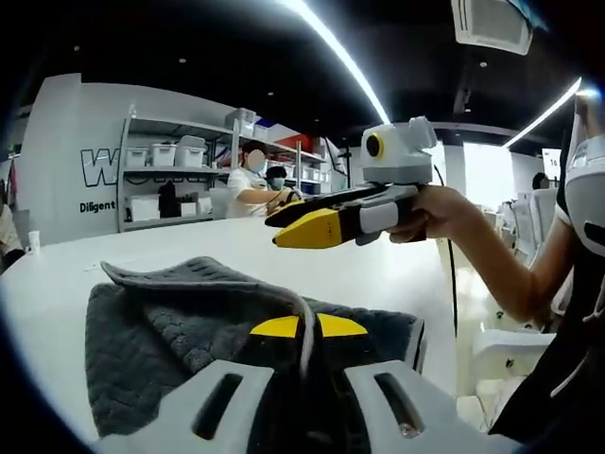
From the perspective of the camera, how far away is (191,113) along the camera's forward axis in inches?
90.48

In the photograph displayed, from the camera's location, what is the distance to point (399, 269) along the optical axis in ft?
1.139

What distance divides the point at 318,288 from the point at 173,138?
290.2cm

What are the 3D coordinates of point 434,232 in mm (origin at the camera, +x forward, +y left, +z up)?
(190, -142, -6)

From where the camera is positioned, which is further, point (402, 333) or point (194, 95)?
point (194, 95)

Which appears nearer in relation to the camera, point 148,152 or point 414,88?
point 148,152

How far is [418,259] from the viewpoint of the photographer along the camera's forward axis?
0.396m

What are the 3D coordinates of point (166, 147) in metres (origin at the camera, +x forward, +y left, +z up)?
(1.639, 1.486, 0.848)

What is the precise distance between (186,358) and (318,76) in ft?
11.149

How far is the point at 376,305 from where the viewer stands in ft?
0.740

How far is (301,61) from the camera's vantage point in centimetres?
206.3

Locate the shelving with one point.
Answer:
(175, 179)

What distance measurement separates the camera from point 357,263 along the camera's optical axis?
39.2 centimetres

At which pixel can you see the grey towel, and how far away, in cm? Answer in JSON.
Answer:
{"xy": [161, 331], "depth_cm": 12.5}

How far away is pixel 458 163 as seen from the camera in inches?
161.38

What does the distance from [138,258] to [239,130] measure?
8.576 feet

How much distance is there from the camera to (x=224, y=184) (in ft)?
9.663

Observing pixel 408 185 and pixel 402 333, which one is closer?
pixel 402 333

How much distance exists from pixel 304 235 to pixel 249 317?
7.8cm
